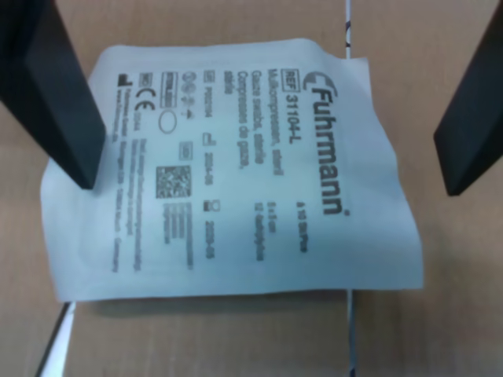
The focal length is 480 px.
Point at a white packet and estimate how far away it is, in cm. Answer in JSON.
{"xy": [229, 168], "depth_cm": 11.7}
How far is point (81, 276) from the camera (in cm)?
11.2
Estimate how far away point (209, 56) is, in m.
0.134
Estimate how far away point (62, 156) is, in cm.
10.1
